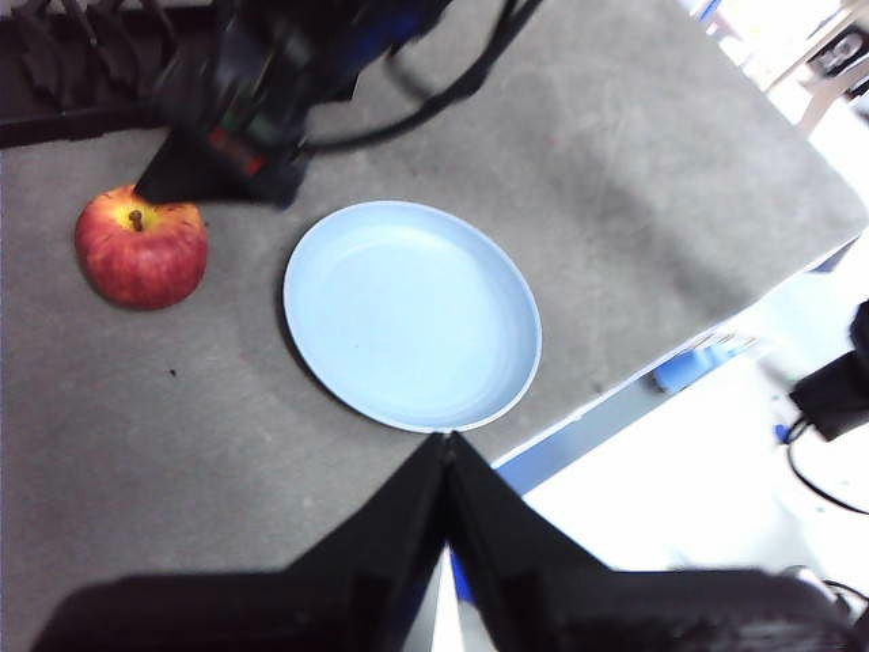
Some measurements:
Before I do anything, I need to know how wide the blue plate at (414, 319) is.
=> 195 millimetres
